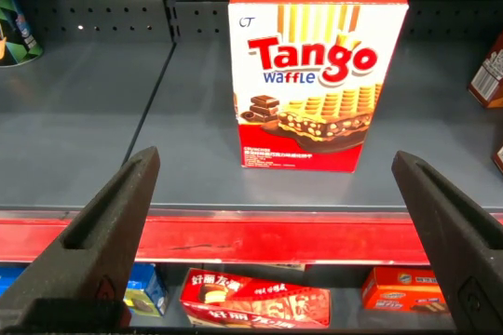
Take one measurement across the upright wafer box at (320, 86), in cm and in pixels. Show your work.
Actual size: about 9.7 cm
Opposite edges: (233, 86), (383, 86)
Size in pixels = 383 - 233 = 150 px
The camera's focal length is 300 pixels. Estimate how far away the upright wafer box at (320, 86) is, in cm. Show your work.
Depth = focal length * actual size / size in pixels = 300 * 9.7 / 150 = 19.4 cm
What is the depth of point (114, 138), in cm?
29.3
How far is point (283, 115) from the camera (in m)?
0.217
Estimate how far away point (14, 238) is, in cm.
24.0
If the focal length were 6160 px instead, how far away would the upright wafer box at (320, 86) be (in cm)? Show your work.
Depth = focal length * actual size / size in pixels = 6160 * 9.7 / 150 = 398.3 cm
